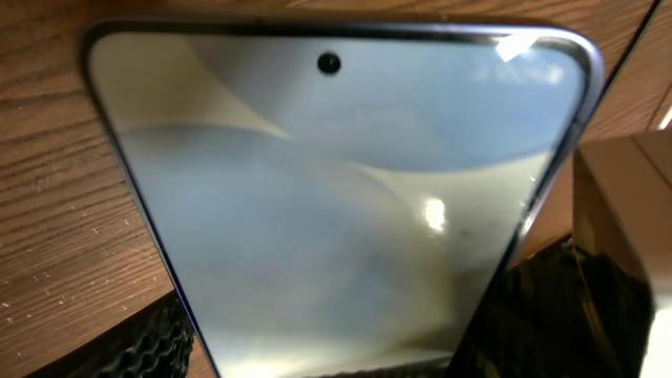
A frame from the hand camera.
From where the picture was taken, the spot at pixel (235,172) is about 61 mm away.
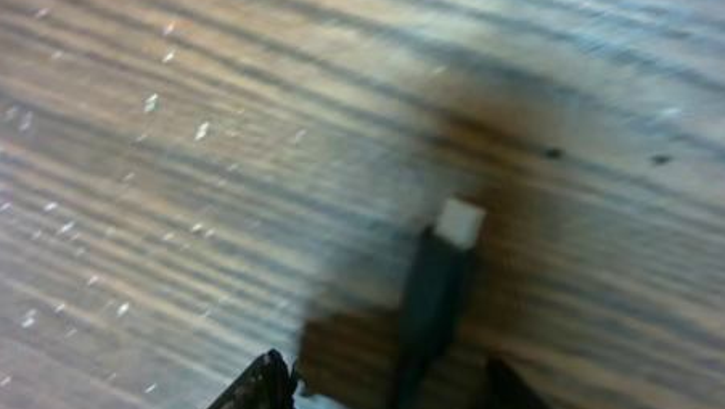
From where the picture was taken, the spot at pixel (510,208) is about 94 mm away.
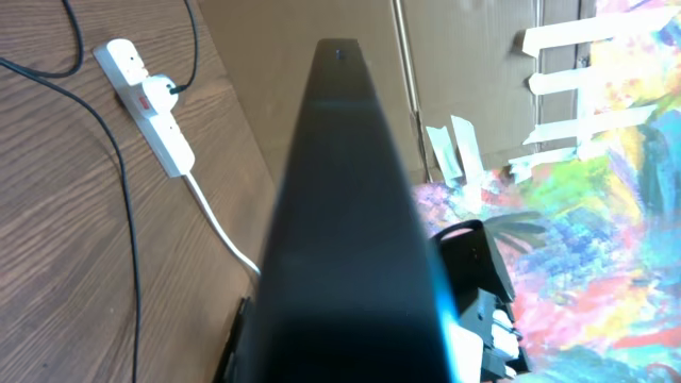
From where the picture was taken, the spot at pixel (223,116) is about 793 mm away.
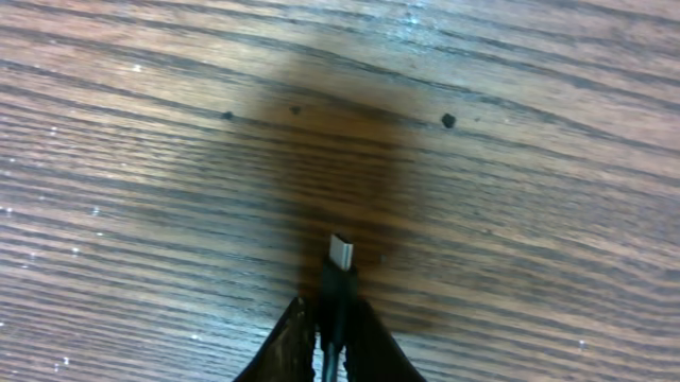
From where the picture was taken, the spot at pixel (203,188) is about 93 mm away.
